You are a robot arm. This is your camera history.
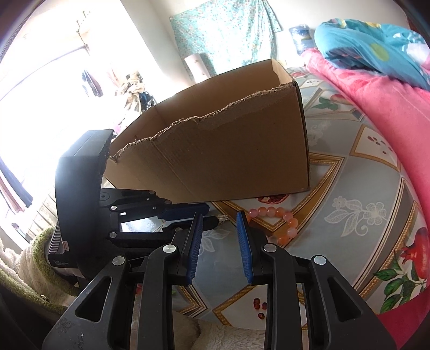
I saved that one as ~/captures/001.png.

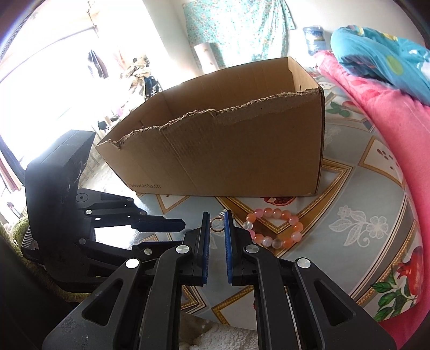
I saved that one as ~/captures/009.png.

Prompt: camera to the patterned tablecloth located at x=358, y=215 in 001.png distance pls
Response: Approx. 102 mm.

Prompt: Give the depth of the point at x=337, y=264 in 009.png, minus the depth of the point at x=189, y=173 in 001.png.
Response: -83 mm.

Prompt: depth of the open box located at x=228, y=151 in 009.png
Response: Approx. 145 mm.

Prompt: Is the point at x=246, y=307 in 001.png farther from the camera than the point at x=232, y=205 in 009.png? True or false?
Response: False.

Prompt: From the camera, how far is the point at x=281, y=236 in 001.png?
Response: Approx. 139 mm.

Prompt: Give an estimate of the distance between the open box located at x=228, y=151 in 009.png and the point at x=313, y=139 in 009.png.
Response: Approx. 73 mm.

